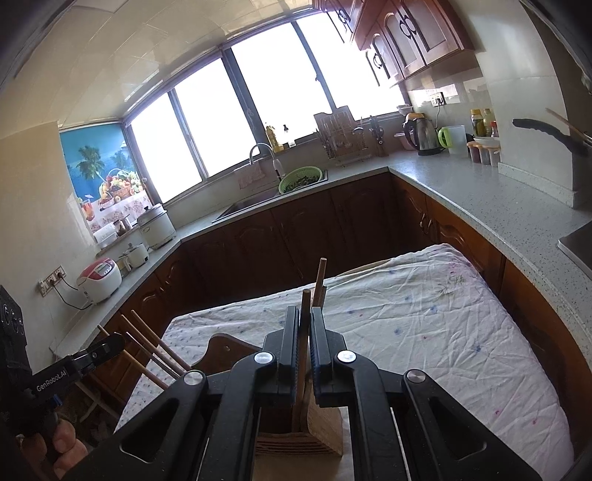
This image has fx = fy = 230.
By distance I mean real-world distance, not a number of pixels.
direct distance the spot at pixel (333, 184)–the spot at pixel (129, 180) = 6.7 feet
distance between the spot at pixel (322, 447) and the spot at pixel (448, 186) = 2.5 feet
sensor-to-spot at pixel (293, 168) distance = 5.5 feet
